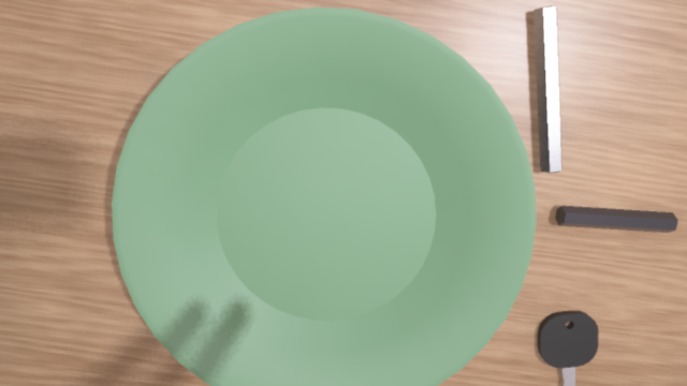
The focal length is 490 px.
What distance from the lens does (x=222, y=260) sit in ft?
0.703

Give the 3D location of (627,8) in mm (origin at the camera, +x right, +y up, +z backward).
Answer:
(118, 77, -202)

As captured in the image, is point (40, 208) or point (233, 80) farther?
point (40, 208)

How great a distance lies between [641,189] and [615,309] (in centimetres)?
5.8

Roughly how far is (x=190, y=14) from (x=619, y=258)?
21.8cm

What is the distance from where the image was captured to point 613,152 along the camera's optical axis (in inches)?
8.43

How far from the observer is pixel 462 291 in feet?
0.693

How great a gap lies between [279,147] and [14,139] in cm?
11.3

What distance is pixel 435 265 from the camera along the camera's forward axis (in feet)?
0.708

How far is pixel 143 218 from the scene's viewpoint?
19.6 centimetres

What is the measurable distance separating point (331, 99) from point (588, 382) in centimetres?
18.4

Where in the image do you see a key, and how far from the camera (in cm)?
[568,342], 22.8 cm

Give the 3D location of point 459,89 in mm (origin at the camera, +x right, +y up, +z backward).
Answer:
(45, 40, -189)

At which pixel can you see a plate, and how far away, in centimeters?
(323, 205), 21.1 centimeters

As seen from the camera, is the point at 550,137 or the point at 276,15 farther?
the point at 550,137

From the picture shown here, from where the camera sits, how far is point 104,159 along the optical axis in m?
0.209

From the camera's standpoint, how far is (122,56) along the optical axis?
20.1cm

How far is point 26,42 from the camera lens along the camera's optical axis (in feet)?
0.651
